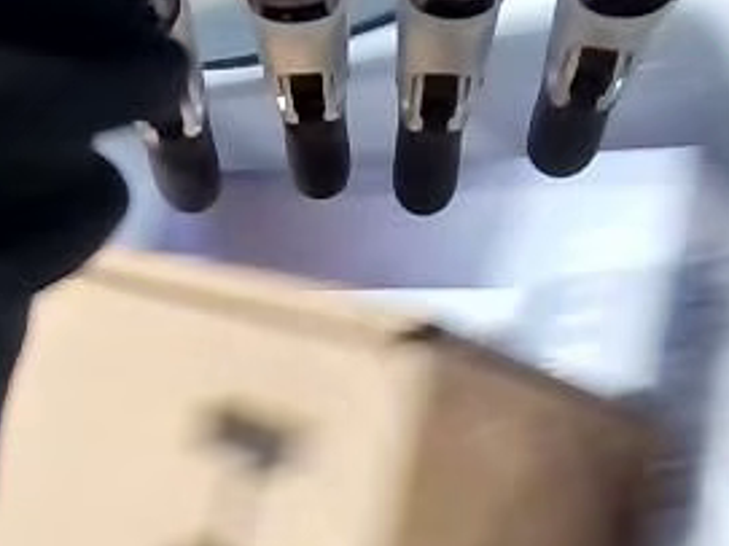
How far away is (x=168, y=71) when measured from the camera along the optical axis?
0.219 feet

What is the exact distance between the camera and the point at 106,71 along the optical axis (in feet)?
0.199

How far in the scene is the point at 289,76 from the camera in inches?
6.02

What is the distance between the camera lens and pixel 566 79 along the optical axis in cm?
14.2

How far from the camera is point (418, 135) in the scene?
0.151 m

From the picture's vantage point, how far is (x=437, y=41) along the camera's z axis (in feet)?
0.436

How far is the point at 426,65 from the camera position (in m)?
0.139

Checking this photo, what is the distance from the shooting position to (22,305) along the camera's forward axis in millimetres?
62
